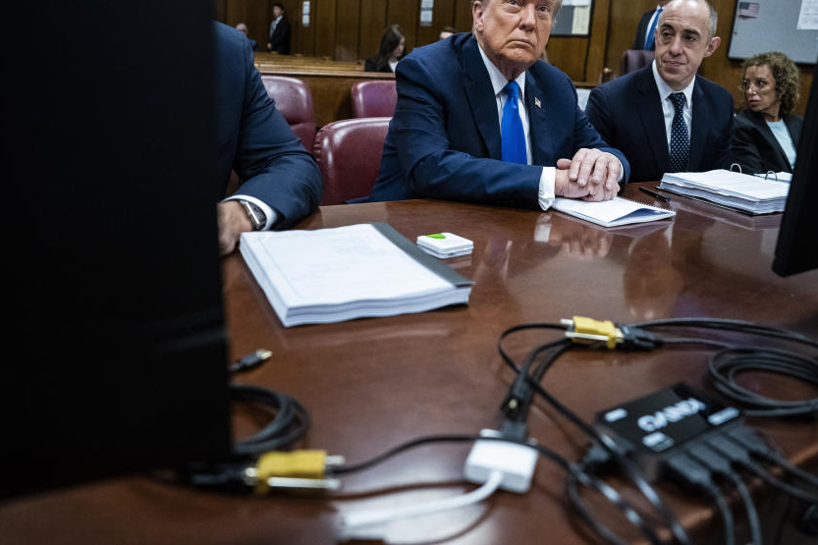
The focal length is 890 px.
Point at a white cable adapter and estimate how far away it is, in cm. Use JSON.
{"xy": [501, 463], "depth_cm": 70.0}
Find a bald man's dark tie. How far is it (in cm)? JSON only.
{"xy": [679, 136], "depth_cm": 254.0}
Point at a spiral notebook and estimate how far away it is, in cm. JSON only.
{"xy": [612, 211], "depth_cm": 152.3}
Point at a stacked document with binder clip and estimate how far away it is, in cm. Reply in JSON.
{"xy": [349, 273], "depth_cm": 104.6}
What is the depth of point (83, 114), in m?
0.555
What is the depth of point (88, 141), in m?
0.559
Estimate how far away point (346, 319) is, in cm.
96.3
